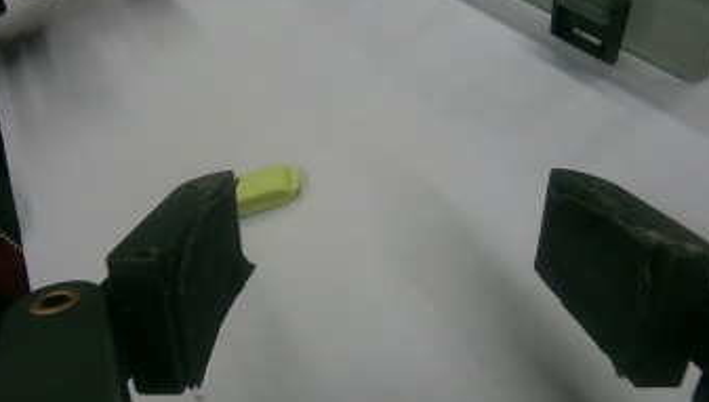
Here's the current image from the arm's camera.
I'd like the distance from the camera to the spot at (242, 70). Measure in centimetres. Its depth is about 23.6 centimetres.
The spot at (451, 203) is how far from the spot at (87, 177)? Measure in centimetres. About 18.8 centimetres apart.
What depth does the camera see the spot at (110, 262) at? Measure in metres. Depth: 0.067 metres.
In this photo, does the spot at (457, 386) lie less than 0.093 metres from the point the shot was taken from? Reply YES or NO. NO.
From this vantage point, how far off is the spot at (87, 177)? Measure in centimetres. Roughly 23.5 centimetres from the viewpoint.
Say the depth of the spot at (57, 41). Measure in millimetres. 329 millimetres from the camera.
